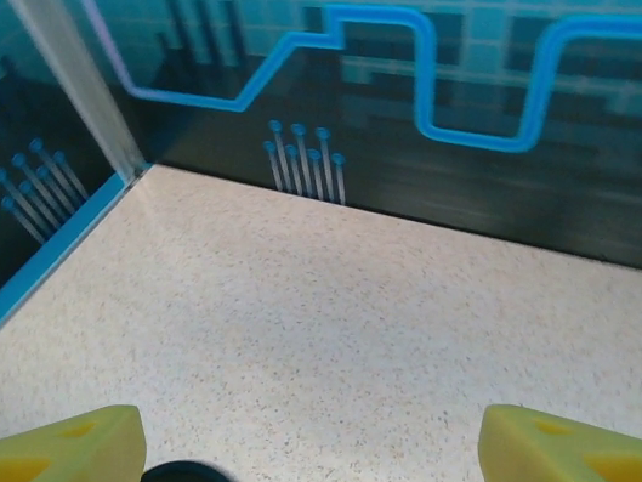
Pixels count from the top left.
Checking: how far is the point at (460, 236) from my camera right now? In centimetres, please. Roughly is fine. Around 66 cm.
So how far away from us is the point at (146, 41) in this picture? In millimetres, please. Around 662 mm.
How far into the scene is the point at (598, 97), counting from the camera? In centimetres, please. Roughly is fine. Around 46 cm.
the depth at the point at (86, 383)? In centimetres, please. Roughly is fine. Around 58 cm.
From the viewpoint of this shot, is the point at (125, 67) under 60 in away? Yes.
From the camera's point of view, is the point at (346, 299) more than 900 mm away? No.
